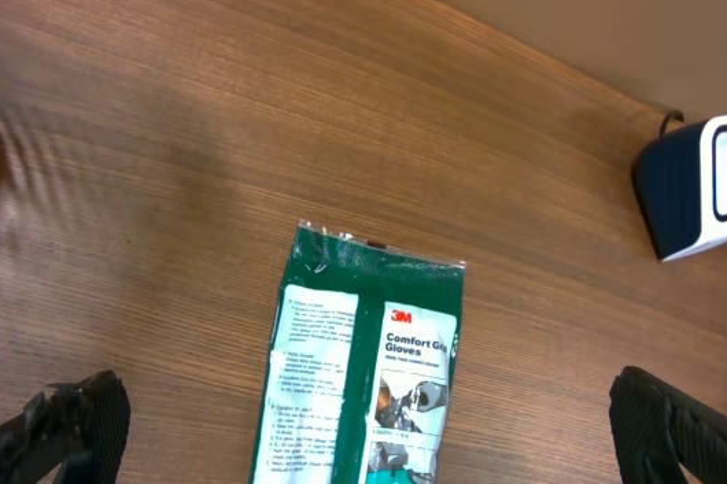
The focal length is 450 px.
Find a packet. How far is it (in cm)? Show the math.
Pixel: (368, 313)
Opposite edges: (269, 351), (452, 379)
Apparent size = sqrt((452 - 269)^2 + (379 - 351)^2) = 185 px
Physical size: about 13.2 cm
Depth = focal length * physical size / apparent size = 450 * 13.2 / 185 = 32.1 cm
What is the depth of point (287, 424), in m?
0.280
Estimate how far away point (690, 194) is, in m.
0.395
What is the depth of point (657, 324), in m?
0.421
